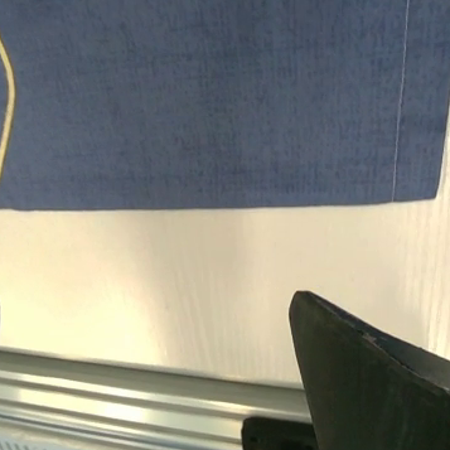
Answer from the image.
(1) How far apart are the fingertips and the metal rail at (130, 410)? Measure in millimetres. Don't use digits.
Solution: two hundred ninety-seven millimetres
